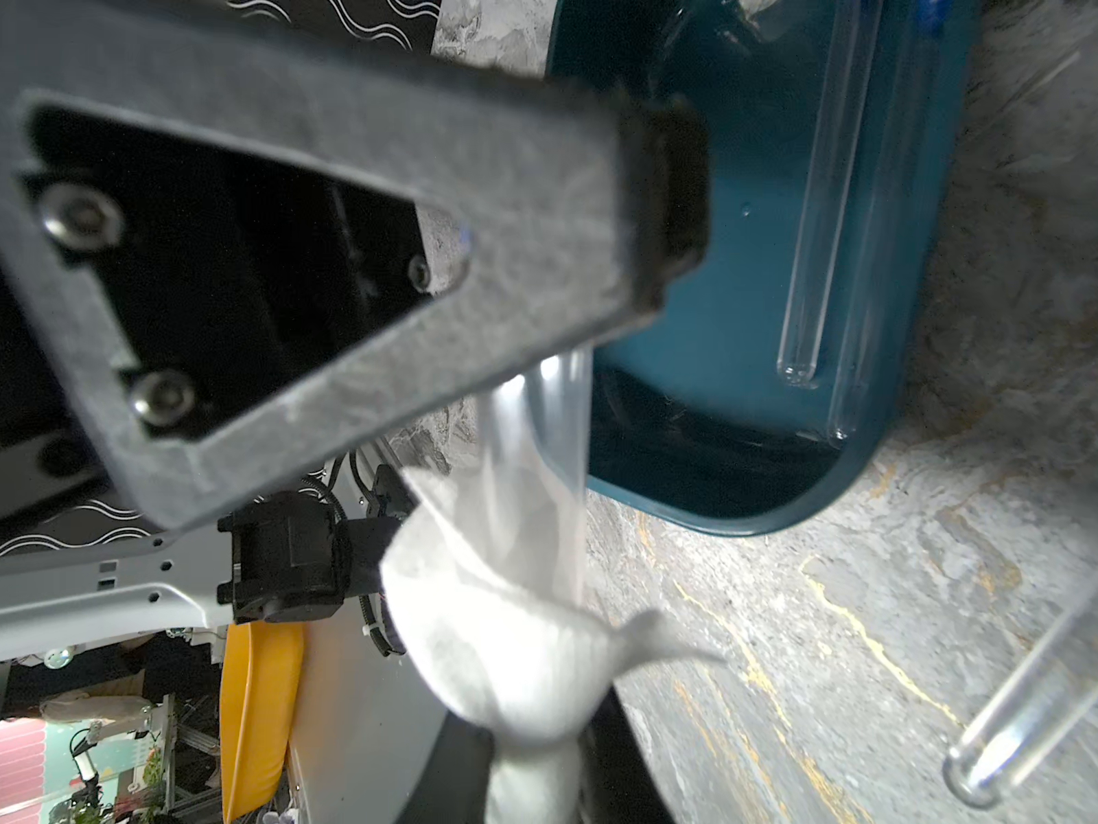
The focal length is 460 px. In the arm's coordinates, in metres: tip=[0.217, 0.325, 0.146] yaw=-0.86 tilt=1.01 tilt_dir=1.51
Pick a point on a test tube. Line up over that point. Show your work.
Test tube: pixel (1001, 757)
Spot straight below the gripper: (807, 582)
Error right in the image: about 0.051 m
Error up in the image: about -0.040 m
Image right, in the arm's axes = (cos(yaw), sin(yaw)) = (cos(-0.86), sin(-0.86)) = (0.652, -0.758)
Image up, in the arm's axes = (-sin(yaw), cos(yaw)) = (0.758, 0.652)
Move = error right * image right + error up * image up = 0.051 * (0.652, -0.758) + (-0.040) * (0.758, 0.652) = (0.003, -0.065) m
Goal = tip + move = (0.217, 0.325) + (0.003, -0.065) = (0.220, 0.260) m
Length of the move = sqrt(0.003^2 + (-0.065)^2) = 0.065 m
Lined up already (within 0.02 m)? 0.065 >= 0.02, so no
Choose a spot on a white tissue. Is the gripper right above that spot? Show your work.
White tissue: pixel (517, 656)
Spot straight below the gripper: (807, 582)
Error right in the image: about 0.016 m, ignoring height (the point only appears left of the landing spot because of the viewpoint)
Error up in the image: about 0.009 m, ignoring height (the point only appears below the landing spot because of the viewpoint)
Image right, in the arm's axes = (cos(yaw), sin(yaw)) = (cos(-0.86), sin(-0.86)) = (0.652, -0.758)
Image up, in the arm's axes = (-sin(yaw), cos(yaw)) = (0.758, 0.652)
Move = error right * image right + error up * image up = 0.016 * (0.652, -0.758) + 0.009 * (0.758, 0.652) = (0.017, -0.006) m
Goal = tip + move = (0.217, 0.325) + (0.017, -0.006) = (0.234, 0.319) m
Length of the move = sqrt(0.017^2 + (-0.006)^2) = 0.018 m
Lined up (within 0.02 m)? 0.018 < 0.02, so yes
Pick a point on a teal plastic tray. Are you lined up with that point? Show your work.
Teal plastic tray: pixel (745, 399)
Spot straight below the gripper: (807, 582)
Error right in the image: about -0.018 m
Error up in the image: about 0.071 m
Image right, in the arm's axes = (cos(yaw), sin(yaw)) = (cos(-0.86), sin(-0.86)) = (0.652, -0.758)
Image up, in the arm's axes = (-sin(yaw), cos(yaw)) = (0.758, 0.652)
Move = error right * image right + error up * image up = -0.018 * (0.652, -0.758) + 0.071 * (0.758, 0.652) = (0.042, 0.060) m
Goal = tip + move = (0.217, 0.325) + (0.042, 0.060) = (0.259, 0.385) m
Length of the move = sqrt(0.042^2 + 0.060^2) = 0.073 m
Lined up (within 0.02 m)? 0.073 >= 0.02, so no
